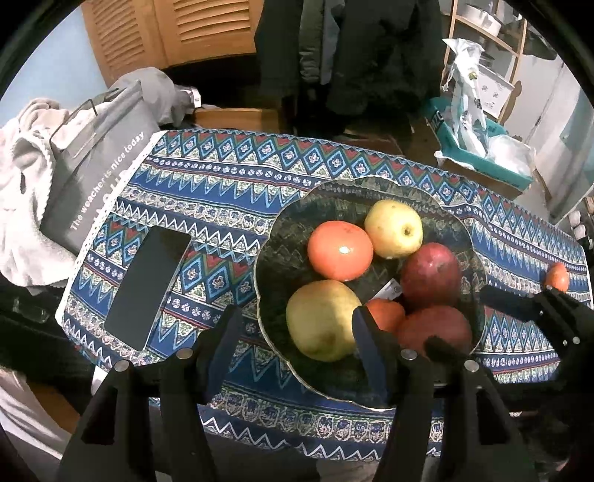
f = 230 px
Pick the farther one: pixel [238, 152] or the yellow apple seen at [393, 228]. That's pixel [238, 152].
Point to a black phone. [148, 285]
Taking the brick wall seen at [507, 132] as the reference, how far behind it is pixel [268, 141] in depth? I can't find the brick wall in this picture.
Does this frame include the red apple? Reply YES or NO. YES
